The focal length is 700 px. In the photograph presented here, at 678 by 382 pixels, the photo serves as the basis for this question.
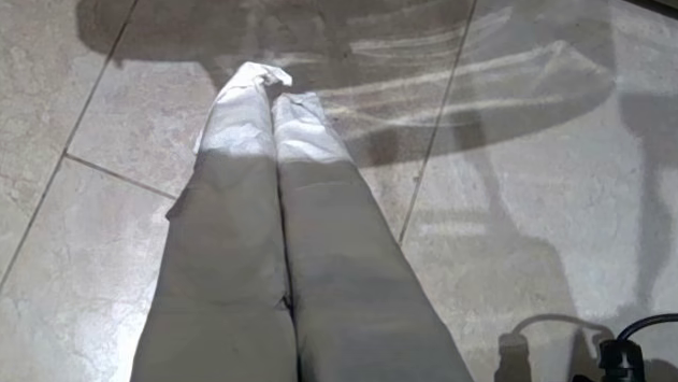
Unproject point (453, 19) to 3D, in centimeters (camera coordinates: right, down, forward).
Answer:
(11.8, -18.1, 76.1)

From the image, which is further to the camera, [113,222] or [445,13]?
[445,13]

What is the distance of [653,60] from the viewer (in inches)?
31.37

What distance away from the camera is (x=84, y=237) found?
0.63 meters

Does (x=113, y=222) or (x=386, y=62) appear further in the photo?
(x=386, y=62)

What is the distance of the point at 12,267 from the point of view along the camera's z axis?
61.4 cm

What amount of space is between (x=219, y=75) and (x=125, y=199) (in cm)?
15.9

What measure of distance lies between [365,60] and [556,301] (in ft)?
0.96

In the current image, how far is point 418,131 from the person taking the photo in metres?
0.73

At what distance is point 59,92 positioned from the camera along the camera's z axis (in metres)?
0.66

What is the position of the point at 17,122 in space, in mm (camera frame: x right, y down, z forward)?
(-314, -67, 643)

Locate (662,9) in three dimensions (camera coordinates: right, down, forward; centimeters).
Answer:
(33.9, -19.6, 81.1)

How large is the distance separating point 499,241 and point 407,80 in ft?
0.59

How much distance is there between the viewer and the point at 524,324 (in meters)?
0.70

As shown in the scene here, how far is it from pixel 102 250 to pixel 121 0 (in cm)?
26.0

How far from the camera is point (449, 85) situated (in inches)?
29.29

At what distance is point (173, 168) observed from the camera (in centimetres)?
66.8

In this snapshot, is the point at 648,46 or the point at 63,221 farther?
the point at 648,46

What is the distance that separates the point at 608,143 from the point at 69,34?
1.830 feet

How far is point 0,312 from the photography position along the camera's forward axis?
1.980ft

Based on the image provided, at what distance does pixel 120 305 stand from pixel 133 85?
216 millimetres
